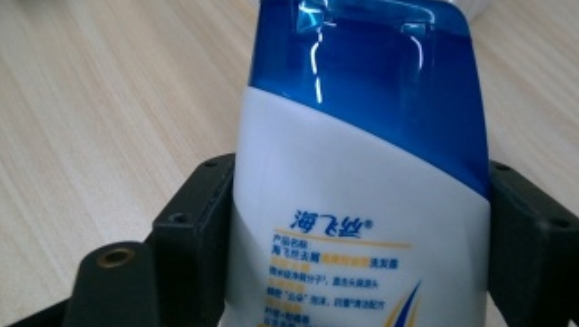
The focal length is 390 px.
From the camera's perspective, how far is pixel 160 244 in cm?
7.0

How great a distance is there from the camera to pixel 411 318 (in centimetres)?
7.1

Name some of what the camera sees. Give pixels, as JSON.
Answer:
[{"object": "shampoo bottle", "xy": [355, 206]}]

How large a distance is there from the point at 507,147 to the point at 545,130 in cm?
1.8

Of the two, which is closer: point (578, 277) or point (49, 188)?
point (578, 277)

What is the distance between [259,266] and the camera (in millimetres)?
76

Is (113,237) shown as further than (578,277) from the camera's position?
Yes

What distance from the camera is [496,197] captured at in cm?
7.9

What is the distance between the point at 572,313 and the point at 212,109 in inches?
5.91

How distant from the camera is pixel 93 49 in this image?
7.85 inches

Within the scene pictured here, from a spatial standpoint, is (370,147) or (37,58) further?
(37,58)

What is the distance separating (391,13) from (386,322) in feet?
0.189

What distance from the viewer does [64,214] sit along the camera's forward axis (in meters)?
0.173

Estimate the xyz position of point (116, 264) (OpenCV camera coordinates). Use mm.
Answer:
(-28, 16, 66)

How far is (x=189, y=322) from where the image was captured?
0.244ft

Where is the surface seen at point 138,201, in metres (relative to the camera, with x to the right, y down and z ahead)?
(-0.063, 0.016, 0.170)

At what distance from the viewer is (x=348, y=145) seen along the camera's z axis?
0.072 m
